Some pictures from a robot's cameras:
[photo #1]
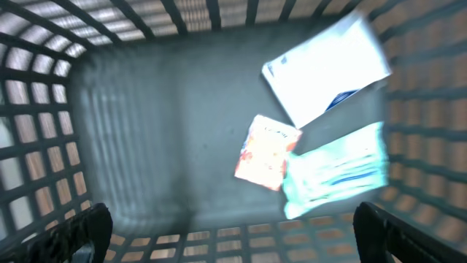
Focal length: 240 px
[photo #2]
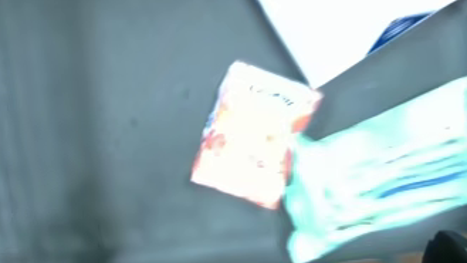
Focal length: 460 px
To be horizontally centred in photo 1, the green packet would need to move left.
